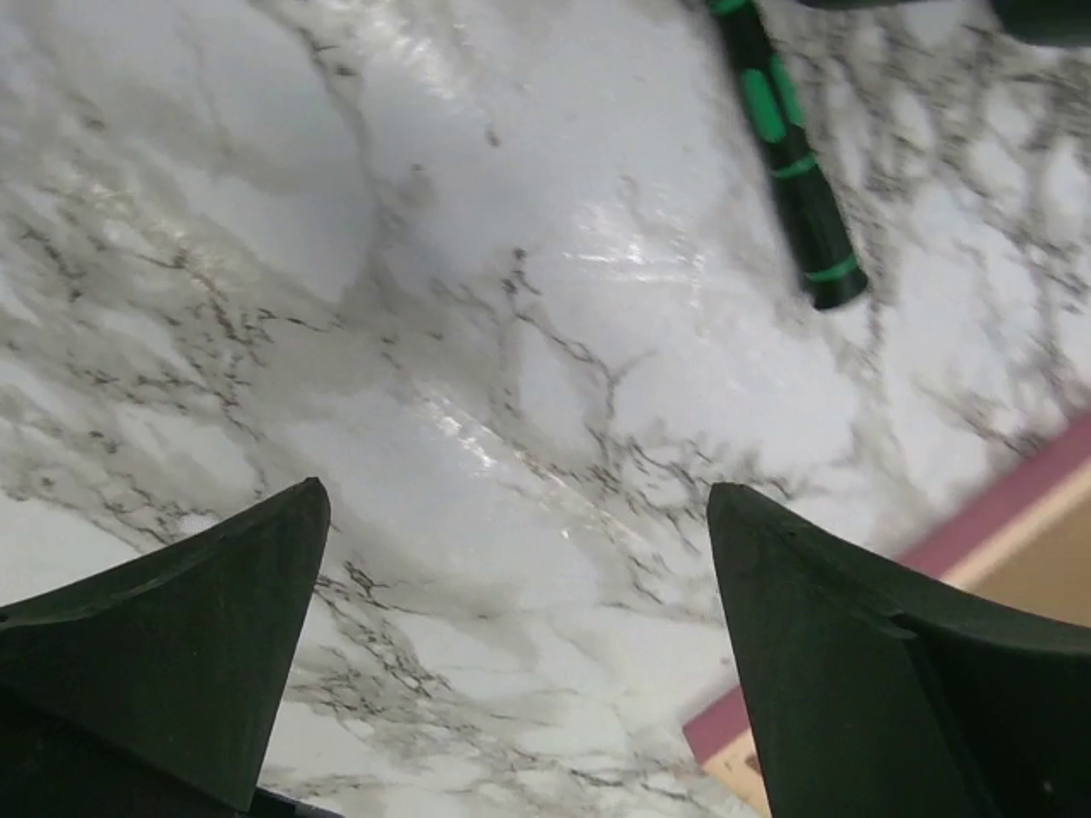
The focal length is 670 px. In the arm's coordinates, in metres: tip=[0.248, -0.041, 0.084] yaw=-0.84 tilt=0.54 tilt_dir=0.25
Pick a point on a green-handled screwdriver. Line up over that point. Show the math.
Green-handled screwdriver: at (815, 230)
Where the gripper would land: (470, 392)
Offset right in the picture ≈ 0.111 m
Offset up in the picture ≈ 0.047 m
Picture right, in the arm's axes = (cos(yaw), sin(yaw)) = (cos(-0.84), sin(-0.84)) = (0.667, -0.745)
Picture up, in the arm's axes = (-sin(yaw), cos(yaw)) = (0.745, 0.667)
Move = offset right * picture right + offset up * picture up = 0.111 * (0.667, -0.745) + 0.047 * (0.745, 0.667) = (0.109, -0.051) m
New position = tip + move = (0.248, -0.041) + (0.109, -0.051) = (0.357, -0.092) m
Distance to move = sqrt(0.109^2 + (-0.051)^2) = 0.120 m
Lined up before the move (within 0.02 m)? 0.120 >= 0.02, so no
